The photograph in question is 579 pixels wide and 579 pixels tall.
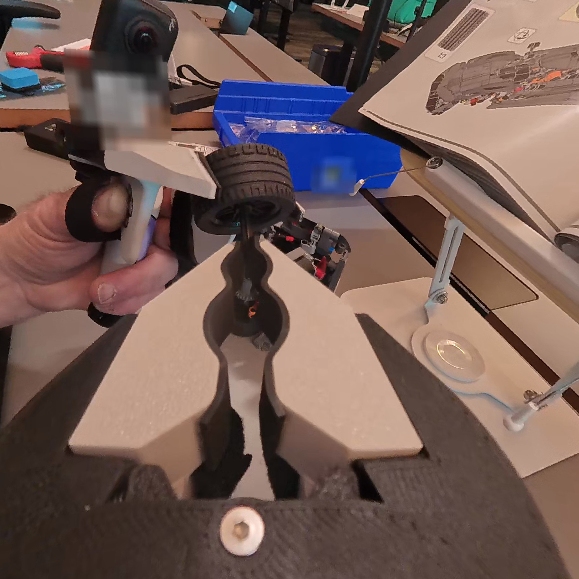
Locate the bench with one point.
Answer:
(576, 550)

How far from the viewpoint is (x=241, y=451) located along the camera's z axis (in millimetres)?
293

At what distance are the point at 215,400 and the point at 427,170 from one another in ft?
1.046

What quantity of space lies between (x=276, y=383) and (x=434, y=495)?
3.2cm

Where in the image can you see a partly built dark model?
(316, 248)

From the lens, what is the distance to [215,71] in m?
0.875

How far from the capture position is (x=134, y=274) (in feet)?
0.685

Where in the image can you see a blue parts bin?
(306,129)

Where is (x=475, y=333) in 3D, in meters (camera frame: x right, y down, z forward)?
(0.206, 0.049, 0.447)

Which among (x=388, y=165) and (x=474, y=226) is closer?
(x=474, y=226)

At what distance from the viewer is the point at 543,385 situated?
1.367 ft

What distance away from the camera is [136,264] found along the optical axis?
213mm

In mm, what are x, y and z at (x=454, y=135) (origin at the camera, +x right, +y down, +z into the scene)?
(129, -125, 310)

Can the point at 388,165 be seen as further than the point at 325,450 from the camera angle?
Yes

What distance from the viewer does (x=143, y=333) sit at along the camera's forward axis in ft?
0.276

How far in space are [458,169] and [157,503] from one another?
0.329 metres

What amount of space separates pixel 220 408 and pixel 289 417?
14 millimetres

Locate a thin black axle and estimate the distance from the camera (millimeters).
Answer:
[246,243], 128 millimeters

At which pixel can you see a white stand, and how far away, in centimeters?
[472, 375], 39.1 centimeters

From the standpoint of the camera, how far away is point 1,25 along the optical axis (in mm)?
855

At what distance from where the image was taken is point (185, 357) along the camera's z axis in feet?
0.261

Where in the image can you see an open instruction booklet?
[547,106]

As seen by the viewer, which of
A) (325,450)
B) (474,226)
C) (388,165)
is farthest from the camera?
(388,165)
